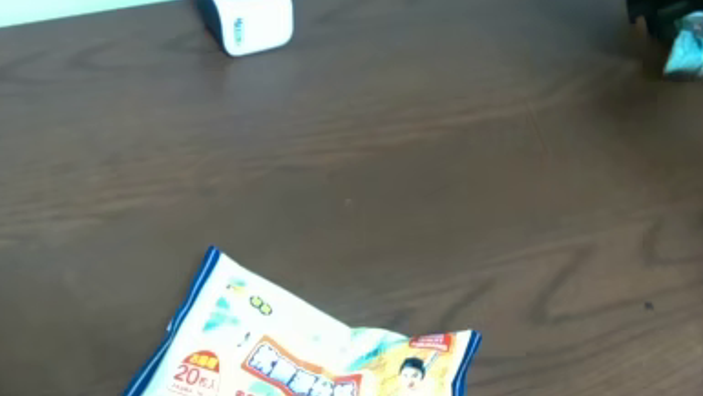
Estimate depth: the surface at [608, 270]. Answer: 540 mm
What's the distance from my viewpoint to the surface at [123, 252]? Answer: 479 mm
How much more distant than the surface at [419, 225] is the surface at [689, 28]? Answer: 173 mm
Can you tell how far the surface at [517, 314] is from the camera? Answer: 493 mm
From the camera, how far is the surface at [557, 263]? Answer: 537 mm
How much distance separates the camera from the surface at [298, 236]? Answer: 518 mm
